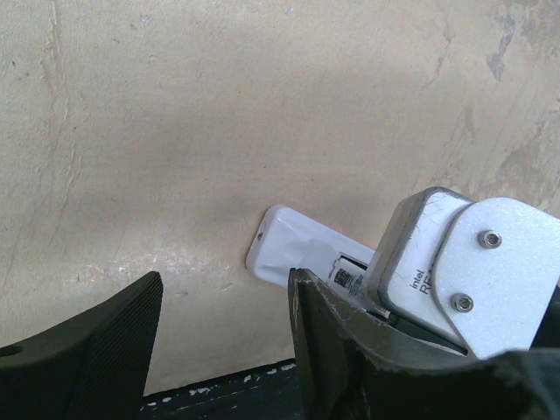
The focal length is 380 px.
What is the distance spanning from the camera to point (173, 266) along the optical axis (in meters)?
0.22

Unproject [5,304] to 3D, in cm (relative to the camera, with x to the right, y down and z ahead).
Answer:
(-13.4, 4.6, 17.1)

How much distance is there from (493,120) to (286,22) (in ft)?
0.81

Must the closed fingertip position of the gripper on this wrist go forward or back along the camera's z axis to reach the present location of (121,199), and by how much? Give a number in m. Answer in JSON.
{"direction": "forward", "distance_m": 0.047}

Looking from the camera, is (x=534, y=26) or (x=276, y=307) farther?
(x=534, y=26)

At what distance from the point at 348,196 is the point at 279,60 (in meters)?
0.11

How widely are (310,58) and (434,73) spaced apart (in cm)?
12.8

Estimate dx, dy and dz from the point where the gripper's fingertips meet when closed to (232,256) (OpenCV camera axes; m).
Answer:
(-0.011, 0.004, 0.092)

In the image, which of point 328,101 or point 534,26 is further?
point 534,26

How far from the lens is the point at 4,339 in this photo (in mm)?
173

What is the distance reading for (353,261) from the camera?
0.27m

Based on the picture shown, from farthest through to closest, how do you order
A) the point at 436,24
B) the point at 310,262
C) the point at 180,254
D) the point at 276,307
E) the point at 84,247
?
1. the point at 436,24
2. the point at 276,307
3. the point at 310,262
4. the point at 180,254
5. the point at 84,247

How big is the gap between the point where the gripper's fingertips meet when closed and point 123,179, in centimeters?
8.8

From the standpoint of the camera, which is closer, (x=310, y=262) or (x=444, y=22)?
(x=310, y=262)

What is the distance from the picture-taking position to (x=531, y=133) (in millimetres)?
420

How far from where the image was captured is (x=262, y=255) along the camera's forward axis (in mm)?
230

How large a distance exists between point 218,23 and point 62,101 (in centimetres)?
9.4

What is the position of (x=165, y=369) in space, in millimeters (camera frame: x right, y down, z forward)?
(-71, 99, 226)

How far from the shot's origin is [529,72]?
1.302ft

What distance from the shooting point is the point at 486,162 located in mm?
382

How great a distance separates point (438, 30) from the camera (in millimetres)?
310

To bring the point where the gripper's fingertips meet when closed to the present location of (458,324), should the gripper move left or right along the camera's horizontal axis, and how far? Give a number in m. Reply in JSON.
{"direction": "right", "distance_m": 0.070}

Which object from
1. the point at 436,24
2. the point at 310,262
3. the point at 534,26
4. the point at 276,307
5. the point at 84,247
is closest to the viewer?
the point at 84,247

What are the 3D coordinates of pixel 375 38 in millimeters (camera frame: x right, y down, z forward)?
(68, -122, 275)

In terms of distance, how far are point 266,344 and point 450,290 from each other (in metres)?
0.18

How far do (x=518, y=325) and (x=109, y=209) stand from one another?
17.9 centimetres

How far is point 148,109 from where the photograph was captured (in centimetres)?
19.4
